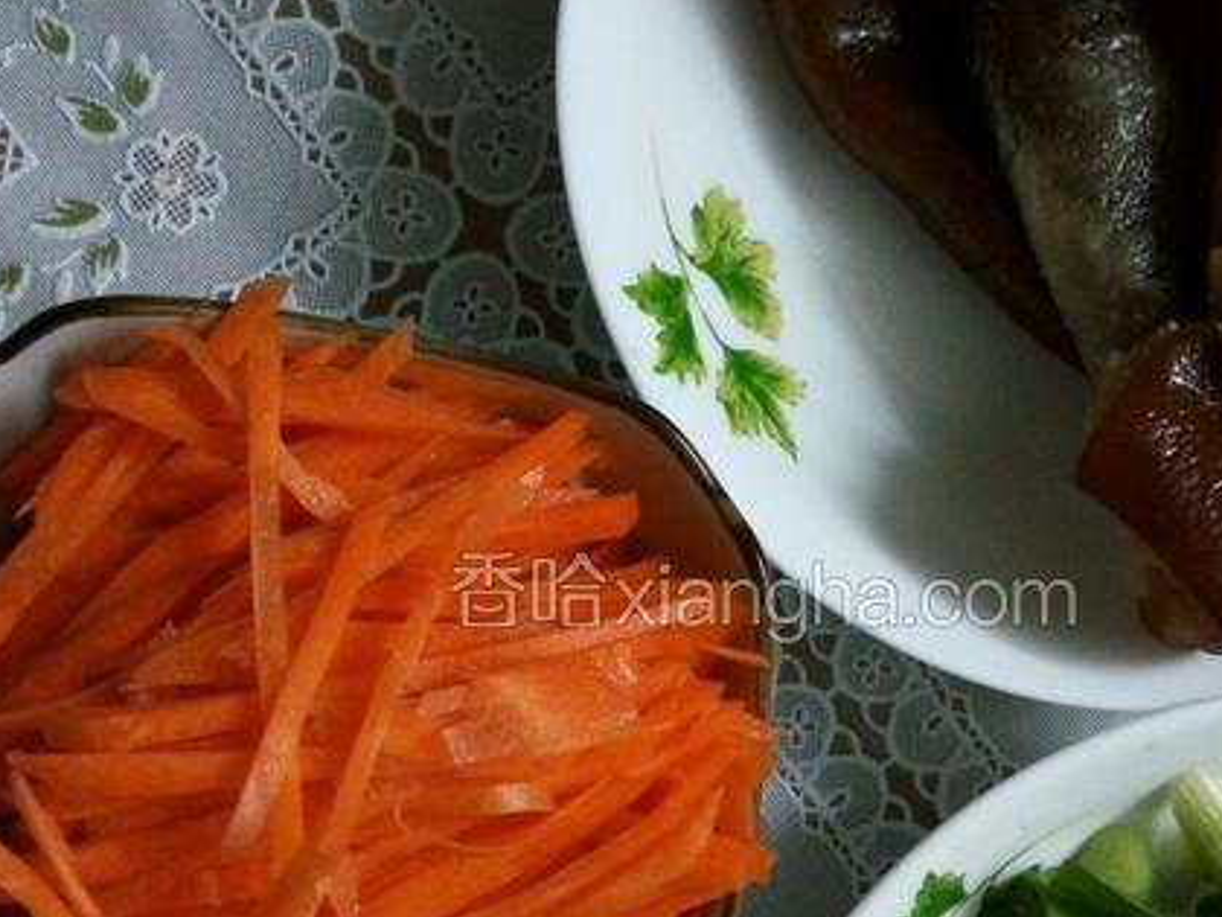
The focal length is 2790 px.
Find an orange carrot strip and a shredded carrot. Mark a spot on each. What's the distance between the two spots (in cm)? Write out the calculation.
Orange carrot strip: pixel (266, 502), depth ≈ 41.4 cm
Shredded carrot: pixel (309, 755), depth ≈ 41.0 cm
Difference across the image ≈ 3.8 cm
Depth difference = 41.4 − 41.0 = 0.4 cm
Distance = √(difference across the image² + depth difference²) = √(3.8² + 0.4²) = 3.8 cm
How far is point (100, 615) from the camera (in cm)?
42.0
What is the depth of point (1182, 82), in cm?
45.7
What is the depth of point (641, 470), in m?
0.442
